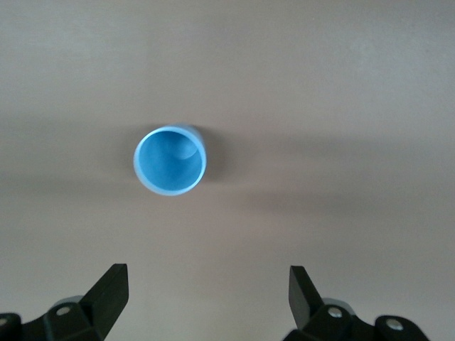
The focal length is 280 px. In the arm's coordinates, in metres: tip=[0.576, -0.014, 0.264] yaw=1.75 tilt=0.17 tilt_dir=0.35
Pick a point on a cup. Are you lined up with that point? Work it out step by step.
Cup: at (169, 156)
Spot straight below the gripper: (215, 161)
Error right in the image: about -0.066 m
Error up in the image: about 0.012 m
Image right, in the arm's axes = (cos(yaw), sin(yaw)) = (cos(1.75), sin(1.75)) = (-0.178, 0.984)
Image up, in the arm's axes = (-sin(yaw), cos(yaw)) = (-0.984, -0.178)
Move = error right * image right + error up * image up = -0.066 * (-0.178, 0.984) + 0.012 * (-0.984, -0.178) = (0.000, -0.067) m
Goal = tip + move = (0.576, -0.014) + (0.000, -0.067) = (0.576, -0.081) m
Length of the move = sqrt(0.000^2 + (-0.067)^2) = 0.067 m
Lined up (within 0.02 m)? 0.067 >= 0.02, so no
